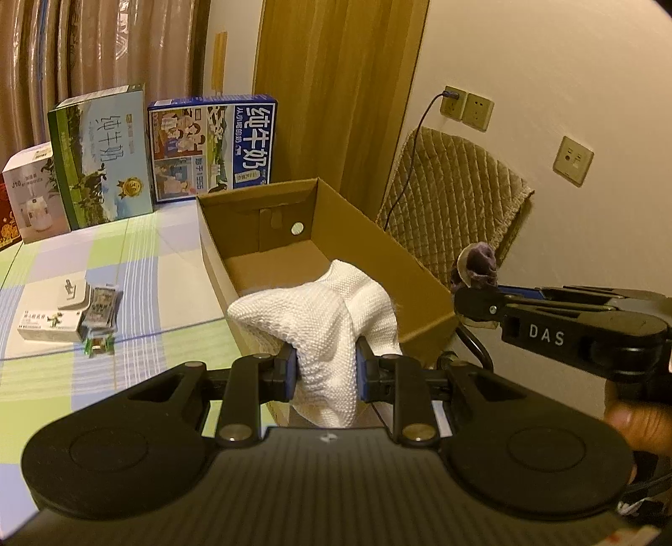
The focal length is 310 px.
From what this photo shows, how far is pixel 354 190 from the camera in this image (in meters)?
1.016

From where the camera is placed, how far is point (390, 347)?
0.164 meters

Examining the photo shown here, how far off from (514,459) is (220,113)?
0.682 meters

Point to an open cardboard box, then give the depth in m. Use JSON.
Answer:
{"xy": [356, 219], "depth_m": 0.458}

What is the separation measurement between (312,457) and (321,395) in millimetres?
75

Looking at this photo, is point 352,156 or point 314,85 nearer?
point 314,85

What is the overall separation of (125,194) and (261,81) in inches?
15.90

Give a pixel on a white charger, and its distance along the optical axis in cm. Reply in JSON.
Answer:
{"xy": [73, 293], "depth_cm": 35.9}

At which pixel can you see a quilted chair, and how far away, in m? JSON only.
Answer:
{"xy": [453, 210], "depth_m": 0.768}

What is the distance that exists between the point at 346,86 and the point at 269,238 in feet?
1.693

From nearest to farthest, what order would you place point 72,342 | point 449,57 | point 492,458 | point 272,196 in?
point 492,458 → point 72,342 → point 272,196 → point 449,57

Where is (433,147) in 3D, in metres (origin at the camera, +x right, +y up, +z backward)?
(0.291, 0.331, -0.793)

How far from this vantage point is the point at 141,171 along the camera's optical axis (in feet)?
1.744

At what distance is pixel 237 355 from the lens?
1.255ft

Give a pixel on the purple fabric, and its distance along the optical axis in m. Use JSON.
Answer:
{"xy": [480, 263], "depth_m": 0.201}

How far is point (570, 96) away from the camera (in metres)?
0.459

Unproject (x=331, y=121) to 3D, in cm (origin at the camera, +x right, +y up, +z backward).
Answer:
(0.9, 40.3, -80.8)

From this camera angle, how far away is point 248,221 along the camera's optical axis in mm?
497

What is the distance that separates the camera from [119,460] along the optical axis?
0.042 m

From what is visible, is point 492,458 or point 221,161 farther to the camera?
point 221,161

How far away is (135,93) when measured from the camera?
1.403 feet

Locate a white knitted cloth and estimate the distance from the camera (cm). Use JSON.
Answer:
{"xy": [332, 319], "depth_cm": 13.5}

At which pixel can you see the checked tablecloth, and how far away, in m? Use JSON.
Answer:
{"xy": [139, 261], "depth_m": 0.482}
